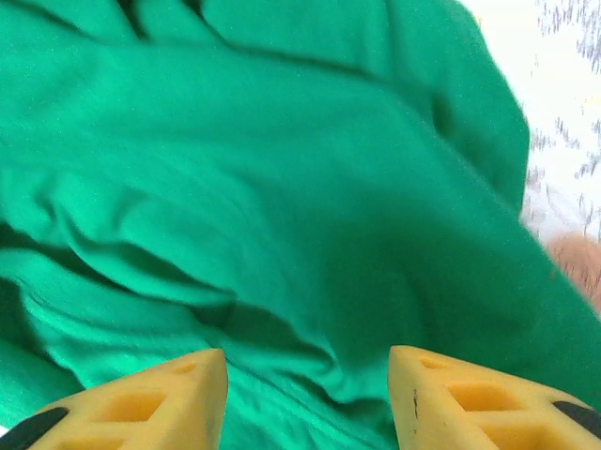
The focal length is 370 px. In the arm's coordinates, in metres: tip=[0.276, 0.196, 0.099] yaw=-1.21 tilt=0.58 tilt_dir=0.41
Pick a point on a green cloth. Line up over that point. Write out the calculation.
Green cloth: pixel (278, 183)
Where the gripper would land: (311, 327)
Error right in the image ≈ -0.014 m
Error up in the image ≈ 0.065 m
Image right, in the arm's axes = (cos(yaw), sin(yaw)) = (cos(-1.21), sin(-1.21)) = (0.353, -0.936)
Image up, in the arm's axes = (-sin(yaw), cos(yaw)) = (0.936, 0.353)
Move = error right × image right + error up × image up = -0.014 × (0.353, -0.936) + 0.065 × (0.936, 0.353) = (0.056, 0.036) m
Target = tip + move = (0.276, 0.196) + (0.056, 0.036) = (0.332, 0.232) m
Length of the move = √(0.056² + 0.036²) = 0.067 m
Already lined up (within 0.02 m)? 0.067 ≥ 0.02, so no
